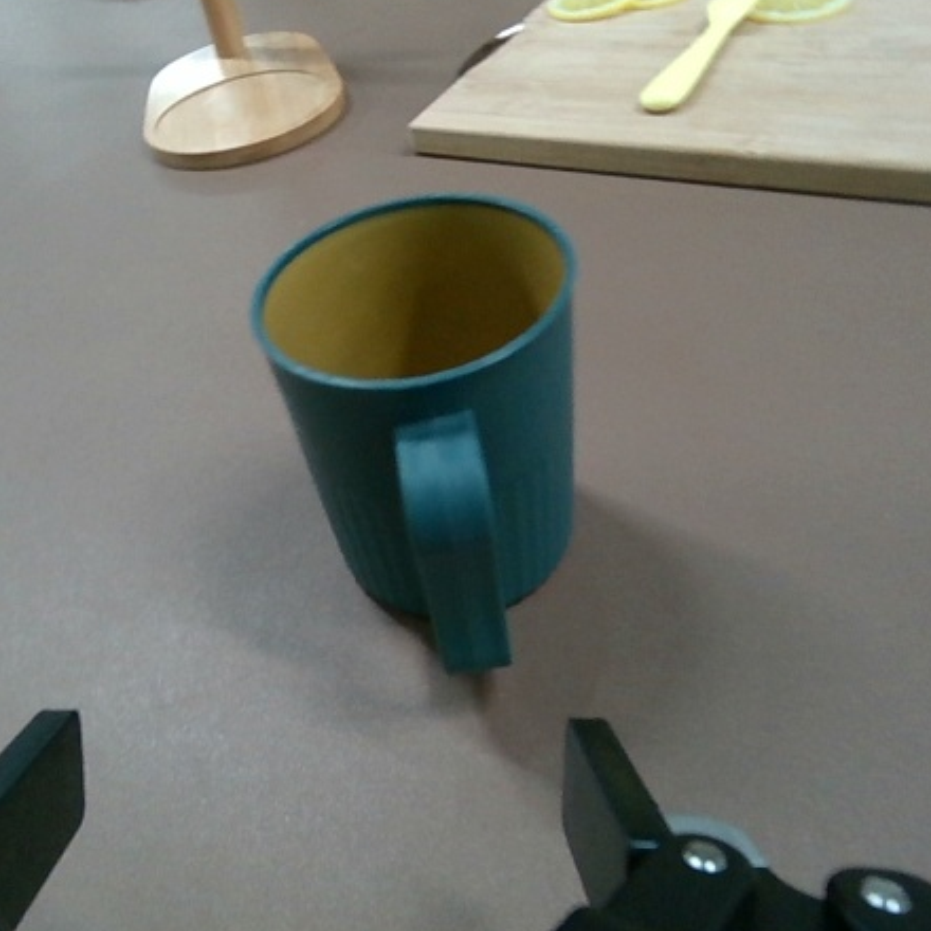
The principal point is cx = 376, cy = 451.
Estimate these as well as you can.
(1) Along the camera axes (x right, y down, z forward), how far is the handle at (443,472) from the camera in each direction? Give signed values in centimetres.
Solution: (1.4, 0.5, 17.3)
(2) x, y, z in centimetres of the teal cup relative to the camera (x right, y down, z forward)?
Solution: (1.2, -4.0, 26.1)
